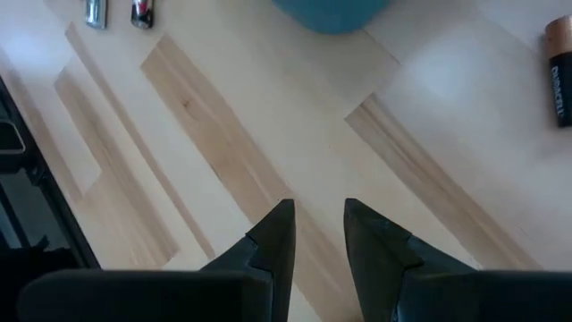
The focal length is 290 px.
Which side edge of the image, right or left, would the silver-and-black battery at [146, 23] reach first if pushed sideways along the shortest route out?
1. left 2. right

1.

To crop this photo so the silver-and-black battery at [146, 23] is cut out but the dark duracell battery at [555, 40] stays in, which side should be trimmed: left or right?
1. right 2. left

2.

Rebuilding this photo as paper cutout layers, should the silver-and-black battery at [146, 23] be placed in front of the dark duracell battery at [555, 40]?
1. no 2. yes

1.

